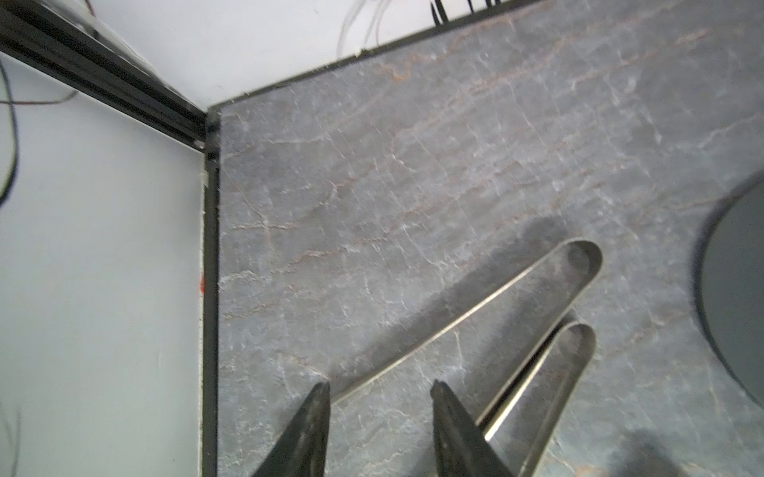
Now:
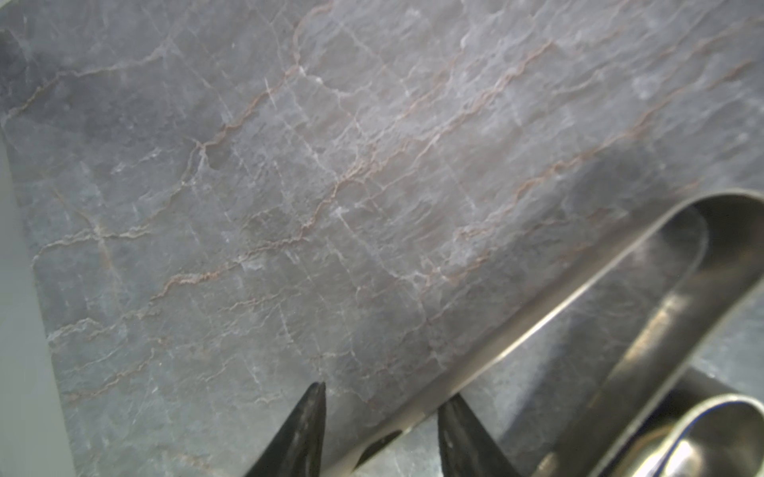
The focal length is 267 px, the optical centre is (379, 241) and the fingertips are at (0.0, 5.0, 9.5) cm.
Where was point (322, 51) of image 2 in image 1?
[405, 149]
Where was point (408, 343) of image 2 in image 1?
[433, 299]
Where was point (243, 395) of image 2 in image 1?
[335, 322]
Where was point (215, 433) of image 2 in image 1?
[314, 344]
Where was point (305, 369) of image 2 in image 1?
[374, 309]
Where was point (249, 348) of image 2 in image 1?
[343, 294]
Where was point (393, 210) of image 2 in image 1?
[432, 229]
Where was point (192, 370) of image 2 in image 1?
[307, 305]
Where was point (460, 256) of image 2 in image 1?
[465, 255]
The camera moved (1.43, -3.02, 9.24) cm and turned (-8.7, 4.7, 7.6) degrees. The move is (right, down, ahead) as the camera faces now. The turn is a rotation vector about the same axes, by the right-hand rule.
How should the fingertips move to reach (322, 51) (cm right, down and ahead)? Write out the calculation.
In image 1: (405, 149)
Lens distortion: small
Corrected for the turn = (405, 149) rotated by (8.7, -4.7, -7.6) degrees = (368, 100)
Disparity in y = 100 - 51 = 49 px
Pixels from centre = 100 - 241 = -141 px
Depth = (focal length · move down - pixels from centre · move ahead) / disparity = (267 · (-3.02) - (-141) · 9.24) / 49 = (-806.34 - (-1302.84)) / 49 = 496.5 / 49 = 10.1 cm
Right of the camera ≈ -2.2 cm
Down from the camera ≈ -6.7 cm
Offset = (right, down, depth) - fingertips = (-2.2, -6.7, 10.1) - (0.0, 5.0, 9.5) = (-2.2, -11.7, 0.6) cm
Would closing now pinch that exact spot? no
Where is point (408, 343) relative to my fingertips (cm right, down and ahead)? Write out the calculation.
In image 1: (433, 299)
Lens distortion: small
Corrected for the turn = (433, 299) rotated by (8.7, -4.7, -7.6) degrees = (414, 251)
Disparity in y = 251 - 343 = -92 px
Pixels from centre = 251 - 241 = 10 px
Depth = (focal length · move down - pixels from centre · move ahead) / disparity = (267 · (-3.02) - 10 · 9.24) / (-92) = (-806.34 - 92.4) / (-92) = -898.74 / (-92) = 9.8 cm
Right of the camera ≈ 1.0 cm
Down from the camera ≈ 3.5 cm
Offset = (right, down, depth) - fingertips = (1.0, 3.5, 9.8) - (0.0, 5.0, 9.5) = (1.0, -1.5, 0.3) cm
Would closing now pinch that exact spot? maybe
